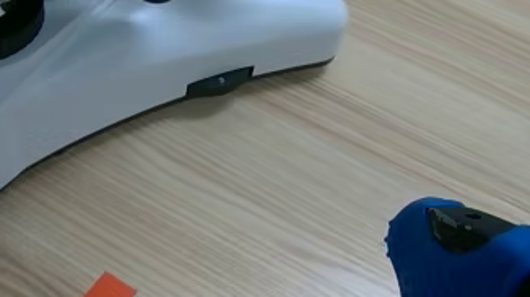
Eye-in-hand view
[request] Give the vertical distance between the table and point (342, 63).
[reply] 0mm
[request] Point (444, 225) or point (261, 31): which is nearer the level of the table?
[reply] point (261, 31)
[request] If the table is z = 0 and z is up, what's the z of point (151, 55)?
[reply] 52mm
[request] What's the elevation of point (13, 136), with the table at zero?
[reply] 45mm
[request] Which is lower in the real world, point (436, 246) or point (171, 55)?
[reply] point (171, 55)
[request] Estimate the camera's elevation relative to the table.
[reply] 285mm
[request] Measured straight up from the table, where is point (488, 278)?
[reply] 207mm
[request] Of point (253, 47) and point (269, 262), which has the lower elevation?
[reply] point (269, 262)
